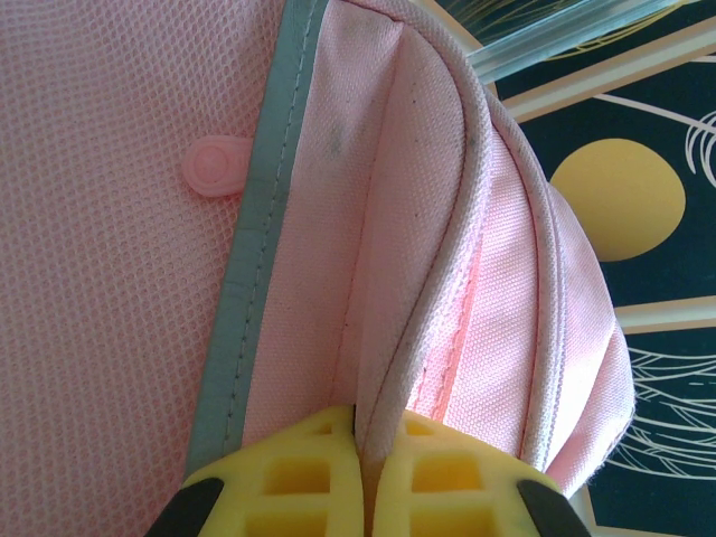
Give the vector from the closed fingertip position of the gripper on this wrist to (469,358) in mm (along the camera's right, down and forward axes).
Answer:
(23, -15, 3)

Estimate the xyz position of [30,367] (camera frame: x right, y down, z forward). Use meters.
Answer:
(-0.064, 0.019, 0.086)

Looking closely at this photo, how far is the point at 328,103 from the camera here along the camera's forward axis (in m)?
0.09

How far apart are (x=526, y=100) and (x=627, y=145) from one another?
0.526 ft

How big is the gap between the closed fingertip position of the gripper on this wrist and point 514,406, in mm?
35

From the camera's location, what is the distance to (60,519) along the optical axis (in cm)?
8.2

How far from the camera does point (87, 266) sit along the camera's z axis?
90 millimetres

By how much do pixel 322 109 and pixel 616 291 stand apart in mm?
686

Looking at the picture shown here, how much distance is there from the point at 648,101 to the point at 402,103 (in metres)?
0.68

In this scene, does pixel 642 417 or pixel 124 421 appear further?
pixel 642 417

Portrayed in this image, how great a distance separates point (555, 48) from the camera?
0.64 meters

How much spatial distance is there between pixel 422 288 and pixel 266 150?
0.04 meters

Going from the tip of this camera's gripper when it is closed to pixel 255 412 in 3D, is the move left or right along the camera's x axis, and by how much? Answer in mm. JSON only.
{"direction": "left", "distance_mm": 21}

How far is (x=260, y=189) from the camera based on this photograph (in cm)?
9.2

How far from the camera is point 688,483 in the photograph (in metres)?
0.64

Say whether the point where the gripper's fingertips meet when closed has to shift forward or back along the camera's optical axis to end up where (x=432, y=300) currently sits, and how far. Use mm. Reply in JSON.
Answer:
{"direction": "back", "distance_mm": 20}

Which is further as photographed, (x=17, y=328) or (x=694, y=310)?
(x=694, y=310)

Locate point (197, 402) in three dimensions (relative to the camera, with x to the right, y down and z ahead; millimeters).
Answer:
(-30, 25, 84)

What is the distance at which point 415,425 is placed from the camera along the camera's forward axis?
81 millimetres

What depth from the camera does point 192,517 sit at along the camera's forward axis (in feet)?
0.18

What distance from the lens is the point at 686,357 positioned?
61.6cm

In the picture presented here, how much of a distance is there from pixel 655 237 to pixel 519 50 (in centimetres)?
33.4

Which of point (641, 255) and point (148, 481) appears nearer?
point (148, 481)

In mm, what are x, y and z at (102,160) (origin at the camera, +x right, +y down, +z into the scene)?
(-54, -23, 93)
